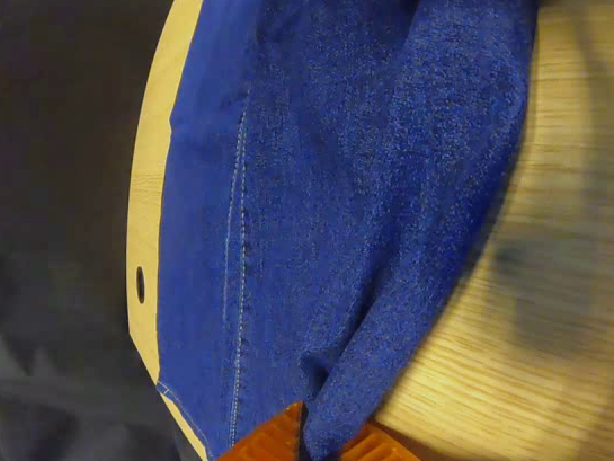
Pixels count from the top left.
Question: What's the distance from my viewpoint to the jeans seen at (330, 183)? A rough figure will do.
Answer: About 14 cm.

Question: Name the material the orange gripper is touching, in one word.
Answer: denim

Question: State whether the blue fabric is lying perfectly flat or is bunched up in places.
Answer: bunched up in places

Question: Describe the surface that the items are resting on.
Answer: light wood-grain tabletop

